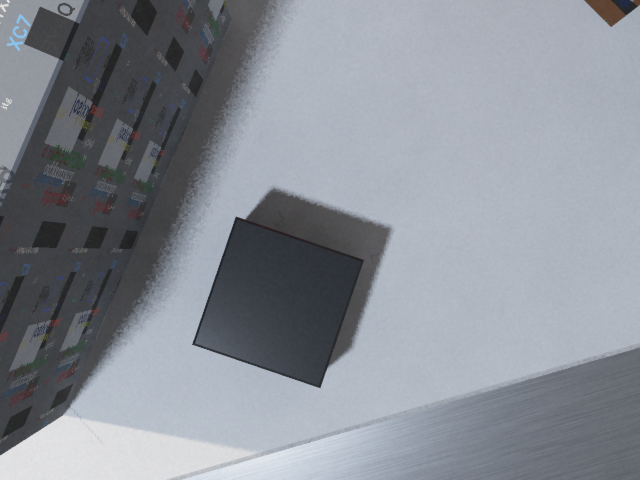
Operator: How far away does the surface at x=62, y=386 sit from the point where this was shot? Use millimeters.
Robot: 401
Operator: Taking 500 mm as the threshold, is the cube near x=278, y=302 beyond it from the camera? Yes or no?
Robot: No
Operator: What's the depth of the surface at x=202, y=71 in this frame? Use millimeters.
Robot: 413
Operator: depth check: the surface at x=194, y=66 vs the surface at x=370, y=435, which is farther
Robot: surface at x=370, y=435
